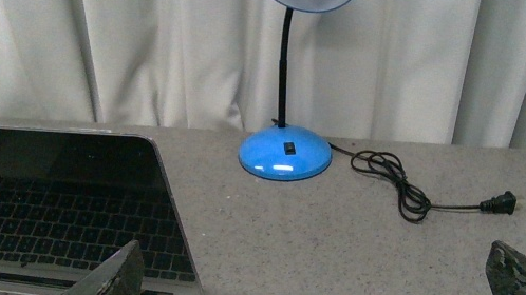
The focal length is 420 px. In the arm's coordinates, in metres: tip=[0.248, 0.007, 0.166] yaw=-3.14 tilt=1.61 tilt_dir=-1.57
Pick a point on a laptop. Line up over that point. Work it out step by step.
Laptop: pixel (51, 217)
Spot straight below the gripper: below the picture
Error right in the picture ≈ -0.191 m
Error up in the picture ≈ 0.196 m
Picture right, in the arm's axes = (cos(yaw), sin(yaw)) = (cos(-3.14), sin(-3.14)) = (-1.000, -0.002)
Picture up, in the arm's axes = (-sin(yaw), cos(yaw)) = (0.002, -1.000)
Move = error right × picture right + error up × picture up = -0.191 × (-1.000, -0.002) + 0.196 × (0.002, -1.000) = (0.191, -0.196) m
Target = tip + move = (0.248, 0.007) + (0.191, -0.196) = (0.439, -0.189) m
Distance to move = √(0.191² + (-0.196)²) = 0.274 m
Lined up already (within 0.02 m)? 0.274 ≥ 0.02, so no
